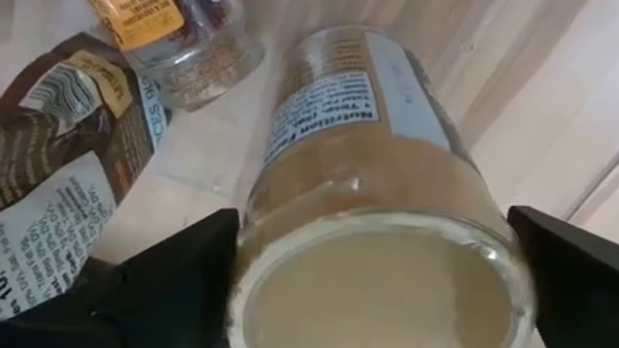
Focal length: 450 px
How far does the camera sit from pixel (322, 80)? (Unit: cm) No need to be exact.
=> 12 cm.
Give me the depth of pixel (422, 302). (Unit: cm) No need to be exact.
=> 8 cm.
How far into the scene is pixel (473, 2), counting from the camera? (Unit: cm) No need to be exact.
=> 16 cm.
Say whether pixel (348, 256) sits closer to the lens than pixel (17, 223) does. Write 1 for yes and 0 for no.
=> 1
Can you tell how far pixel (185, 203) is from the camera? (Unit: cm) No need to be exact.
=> 21 cm.
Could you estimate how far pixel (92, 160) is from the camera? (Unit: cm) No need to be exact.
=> 14 cm.
